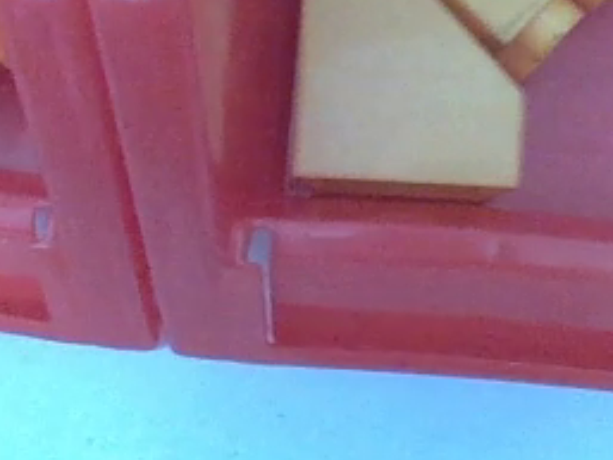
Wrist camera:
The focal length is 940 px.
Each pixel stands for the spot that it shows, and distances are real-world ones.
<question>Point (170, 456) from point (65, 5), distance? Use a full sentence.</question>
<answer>The straight-line distance between point (170, 456) and point (65, 5) is 9.9 cm.</answer>
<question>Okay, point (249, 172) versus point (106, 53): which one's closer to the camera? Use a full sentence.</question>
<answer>Of point (249, 172) and point (106, 53), the camera is closer to point (106, 53).</answer>
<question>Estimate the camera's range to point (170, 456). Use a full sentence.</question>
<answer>Point (170, 456) lies at roughly 16.7 cm from the camera.</answer>
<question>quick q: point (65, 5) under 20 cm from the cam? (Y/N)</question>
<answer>Y</answer>
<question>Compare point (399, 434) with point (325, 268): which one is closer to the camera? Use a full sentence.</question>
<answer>The nearer to the camera, of point (399, 434) and point (325, 268), is point (325, 268).</answer>
